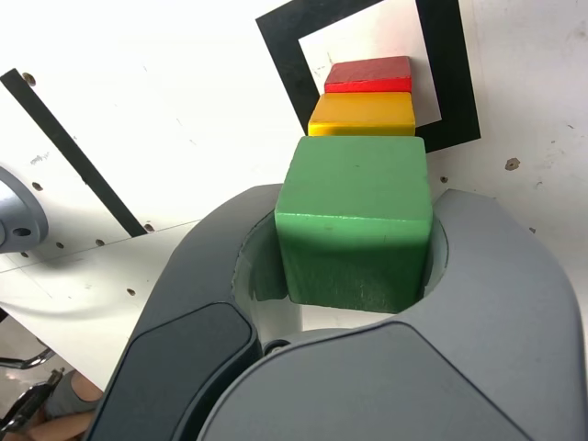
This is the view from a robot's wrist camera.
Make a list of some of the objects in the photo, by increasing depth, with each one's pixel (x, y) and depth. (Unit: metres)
- yellow block: [386, 113], 0.141 m
- red block: [390, 73], 0.166 m

